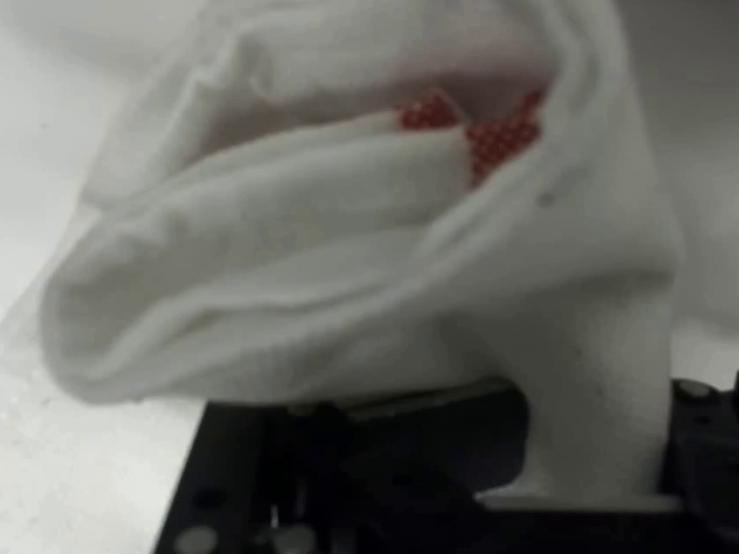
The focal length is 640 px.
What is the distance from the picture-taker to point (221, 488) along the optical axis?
0.102m

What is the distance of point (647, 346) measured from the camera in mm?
127

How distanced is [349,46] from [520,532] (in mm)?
96

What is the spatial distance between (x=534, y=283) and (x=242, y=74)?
74 mm

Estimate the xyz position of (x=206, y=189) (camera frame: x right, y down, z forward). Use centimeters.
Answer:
(-3.3, -1.8, 13.1)

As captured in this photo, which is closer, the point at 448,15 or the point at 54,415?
the point at 448,15

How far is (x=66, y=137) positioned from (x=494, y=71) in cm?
9.7

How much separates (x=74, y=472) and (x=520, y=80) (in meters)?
0.151

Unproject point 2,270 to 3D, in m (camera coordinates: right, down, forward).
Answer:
(-0.091, -0.002, 0.160)

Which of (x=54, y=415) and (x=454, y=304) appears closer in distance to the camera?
(x=454, y=304)

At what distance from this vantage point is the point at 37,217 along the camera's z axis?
15.5 centimetres

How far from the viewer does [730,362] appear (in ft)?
0.563

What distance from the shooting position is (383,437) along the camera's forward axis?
11.9cm

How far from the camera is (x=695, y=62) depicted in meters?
0.143

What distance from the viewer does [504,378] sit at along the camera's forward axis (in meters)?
0.136

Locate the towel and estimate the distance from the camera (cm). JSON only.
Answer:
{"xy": [589, 223], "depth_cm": 12.6}

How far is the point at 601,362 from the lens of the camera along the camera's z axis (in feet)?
0.417

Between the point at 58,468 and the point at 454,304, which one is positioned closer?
the point at 454,304
